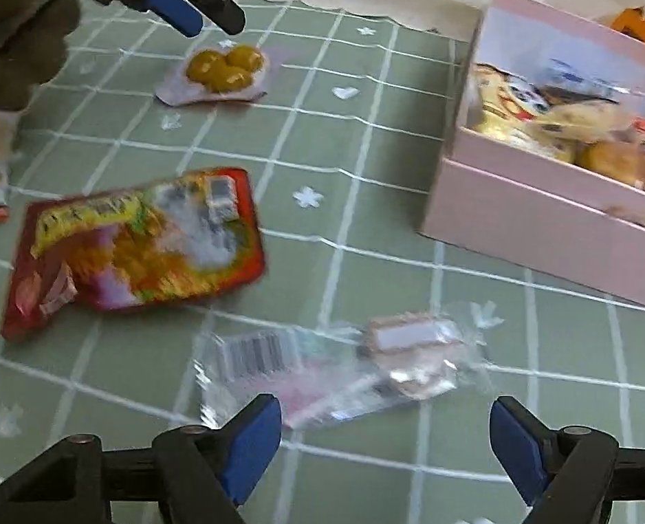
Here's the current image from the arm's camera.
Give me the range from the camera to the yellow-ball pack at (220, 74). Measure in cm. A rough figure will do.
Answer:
approximately 31 cm
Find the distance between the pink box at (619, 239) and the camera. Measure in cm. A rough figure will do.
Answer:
approximately 21 cm
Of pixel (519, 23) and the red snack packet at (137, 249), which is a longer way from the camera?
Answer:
pixel (519, 23)
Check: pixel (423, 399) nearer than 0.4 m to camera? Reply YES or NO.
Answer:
YES
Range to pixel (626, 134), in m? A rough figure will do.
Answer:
approximately 0.29 m
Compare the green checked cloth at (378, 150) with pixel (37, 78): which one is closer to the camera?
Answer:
pixel (37, 78)
